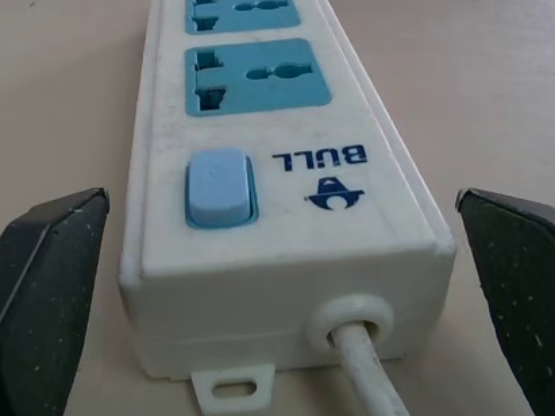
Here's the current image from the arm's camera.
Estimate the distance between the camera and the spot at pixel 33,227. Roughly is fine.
Its depth is about 75 mm.
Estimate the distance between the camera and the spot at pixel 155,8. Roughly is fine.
Its depth is about 159 mm.
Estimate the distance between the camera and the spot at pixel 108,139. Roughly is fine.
Its depth is about 170 mm.
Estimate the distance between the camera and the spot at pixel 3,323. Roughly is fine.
Its depth is about 60 mm.
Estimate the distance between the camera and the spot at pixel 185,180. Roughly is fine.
Its depth is about 101 mm.
